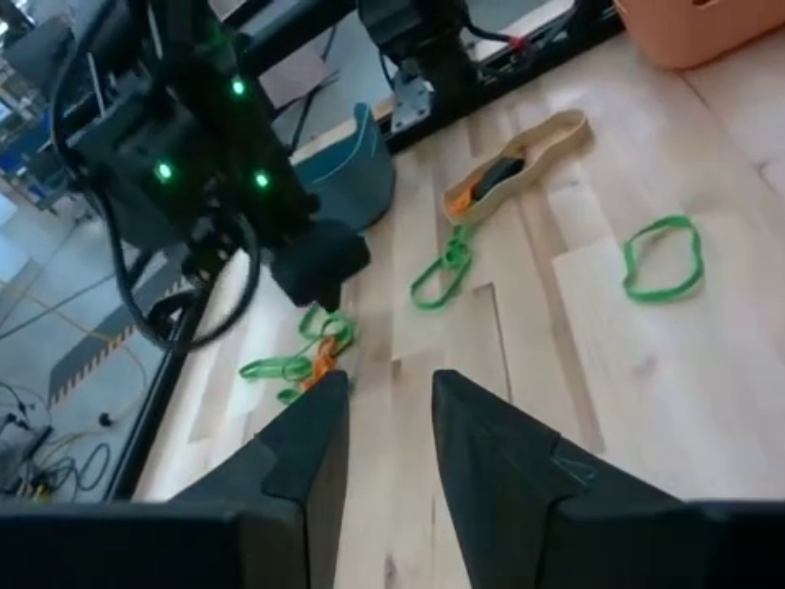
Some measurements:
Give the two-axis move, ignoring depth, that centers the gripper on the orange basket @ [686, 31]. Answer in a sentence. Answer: Along its own axes, the gripper should go toward the orange basket by 25.1 cm right and 11.1 cm up.
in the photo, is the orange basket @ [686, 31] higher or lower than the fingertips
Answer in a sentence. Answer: In the photo, the orange basket @ [686, 31] appears higher than the fingertips.
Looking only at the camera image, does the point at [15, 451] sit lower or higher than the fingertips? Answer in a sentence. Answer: In the camera image, the point at [15, 451] appears lower than the fingertips.
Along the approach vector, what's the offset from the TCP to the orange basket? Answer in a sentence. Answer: In the pointing direction, the distance still to close between the jaws and the orange basket is 35.1 cm.
